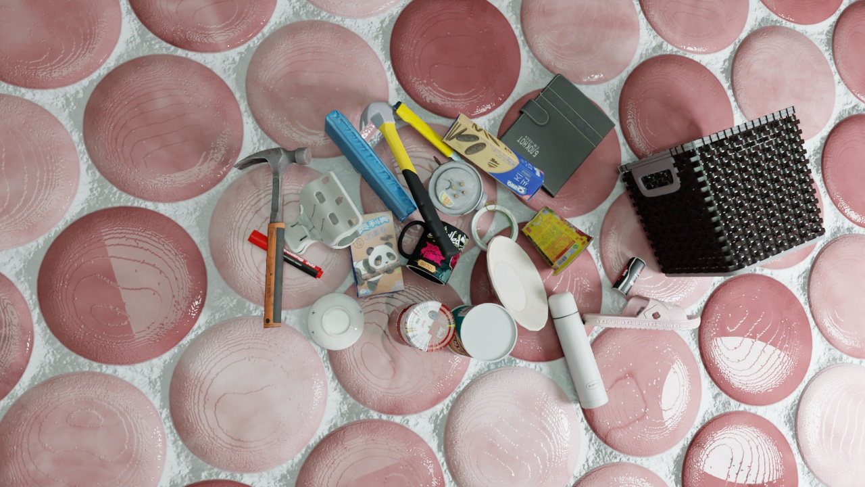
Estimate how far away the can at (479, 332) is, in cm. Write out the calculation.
Edge pixels: (451, 339), (516, 339)
Physical size parallel to the image plane ~ 11.7 cm
Apparent size = 516 - 451 = 65 px
Focal length ~ 620 px
Depth = focal length * physical size / apparent size = 620 * 11.7 / 65 = 111.6 cm
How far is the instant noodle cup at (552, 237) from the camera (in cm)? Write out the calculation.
Edge pixels: (533, 217), (575, 259)
Physical size parallel to the image plane ~ 11.4 cm
Apparent size = sqrt((575 - 533)**2 + (259 - 217)**2) = 59 px
Depth = focal length * physical size / apparent size = 620 * 11.4 / 59 = 119.8 cm
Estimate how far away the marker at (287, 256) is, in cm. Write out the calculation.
Edge pixels: (250, 234), (321, 275)
Physical size parallel to the image plane ~ 14.9 cm
Apparent size = sqrt((321 - 250)**2 + (275 - 234)**2) = 82 px
Depth = focal length * physical size / apparent size = 620 * 14.9 / 82 = 112.7 cm
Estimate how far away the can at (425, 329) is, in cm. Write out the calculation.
Edge pixels: (397, 326), (455, 326)
Physical size parallel to the image plane ~ 10.4 cm
Apparent size = 455 - 397 = 58 px
Depth = focal length * physical size / apparent size = 620 * 10.4 / 58 = 111.2 cm
